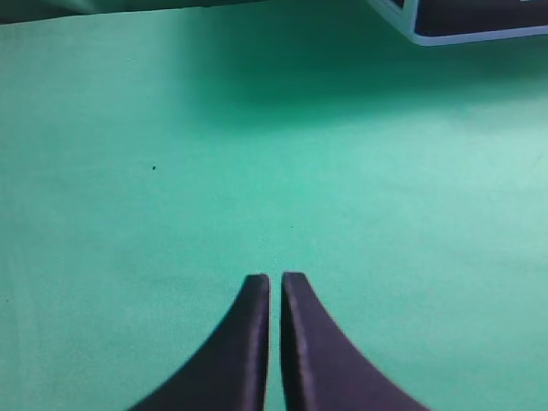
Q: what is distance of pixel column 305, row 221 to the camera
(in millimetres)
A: 323 mm
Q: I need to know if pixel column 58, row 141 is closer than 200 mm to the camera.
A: No
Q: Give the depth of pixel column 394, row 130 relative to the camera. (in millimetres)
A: 409 mm
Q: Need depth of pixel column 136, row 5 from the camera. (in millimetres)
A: 665 mm
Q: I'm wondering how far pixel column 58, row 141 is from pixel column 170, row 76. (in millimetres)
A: 153 mm
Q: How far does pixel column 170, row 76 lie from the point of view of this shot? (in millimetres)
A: 507 mm
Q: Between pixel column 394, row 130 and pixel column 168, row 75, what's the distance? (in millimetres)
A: 263 mm
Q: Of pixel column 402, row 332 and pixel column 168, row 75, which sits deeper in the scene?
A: Pixel column 168, row 75
